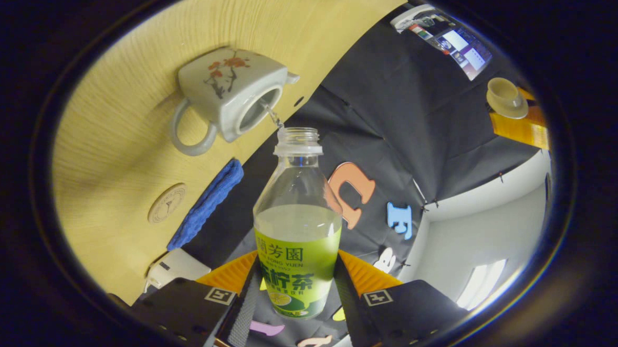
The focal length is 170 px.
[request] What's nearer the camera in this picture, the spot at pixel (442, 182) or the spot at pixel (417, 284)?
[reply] spot at pixel (417, 284)
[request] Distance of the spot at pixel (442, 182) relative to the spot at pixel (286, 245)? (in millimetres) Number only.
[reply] 1517
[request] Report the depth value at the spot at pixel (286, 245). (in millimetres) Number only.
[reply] 88
